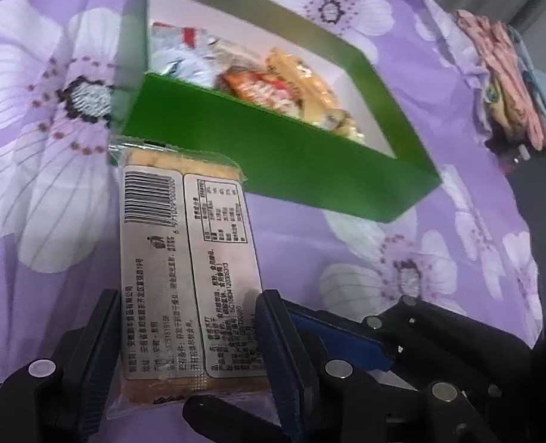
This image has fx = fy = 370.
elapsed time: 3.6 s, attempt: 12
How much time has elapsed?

The elapsed time is 3.6 s.

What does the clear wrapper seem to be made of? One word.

Plastic

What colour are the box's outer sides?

The box's outer sides are green.

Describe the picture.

A dark gripper is next to a clear-wrapped packet with printed labels, in front of a green-sided box of small packets on a floral cloth.

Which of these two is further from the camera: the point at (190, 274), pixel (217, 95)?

Pixel (217, 95), it's more distant.

